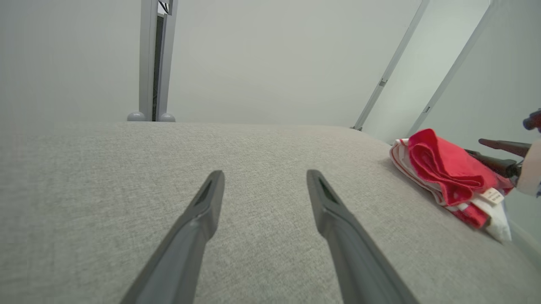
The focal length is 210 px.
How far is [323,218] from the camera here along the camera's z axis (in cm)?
8.0

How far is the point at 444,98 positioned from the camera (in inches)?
40.55

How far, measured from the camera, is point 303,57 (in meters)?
0.700

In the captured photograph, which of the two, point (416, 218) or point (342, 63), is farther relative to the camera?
point (342, 63)

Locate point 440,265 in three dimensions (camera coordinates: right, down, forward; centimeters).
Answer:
(14.3, 8.7, 16.9)

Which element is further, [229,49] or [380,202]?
[229,49]

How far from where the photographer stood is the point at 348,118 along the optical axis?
1086 mm

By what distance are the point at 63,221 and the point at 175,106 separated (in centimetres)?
49.5

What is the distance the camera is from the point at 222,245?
0.124 metres

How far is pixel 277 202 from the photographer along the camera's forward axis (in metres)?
0.172

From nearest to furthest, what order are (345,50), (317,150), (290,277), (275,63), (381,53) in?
(290,277) < (317,150) < (275,63) < (345,50) < (381,53)

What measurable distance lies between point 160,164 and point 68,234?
7.9cm

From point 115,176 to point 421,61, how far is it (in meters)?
1.352

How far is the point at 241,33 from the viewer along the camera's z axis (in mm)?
541

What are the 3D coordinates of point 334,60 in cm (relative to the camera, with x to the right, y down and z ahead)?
(24.6, -39.9, 79.6)

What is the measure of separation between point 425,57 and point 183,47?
3.778ft

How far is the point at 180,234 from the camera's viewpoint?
7.0 centimetres

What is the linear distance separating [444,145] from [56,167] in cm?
41.8

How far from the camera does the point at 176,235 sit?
7.0 cm

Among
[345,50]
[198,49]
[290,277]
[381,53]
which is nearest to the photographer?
[290,277]

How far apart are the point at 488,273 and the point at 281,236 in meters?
0.204

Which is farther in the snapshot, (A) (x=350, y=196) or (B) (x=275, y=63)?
(B) (x=275, y=63)

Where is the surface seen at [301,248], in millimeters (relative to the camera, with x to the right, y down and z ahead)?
(21, 58, 140)
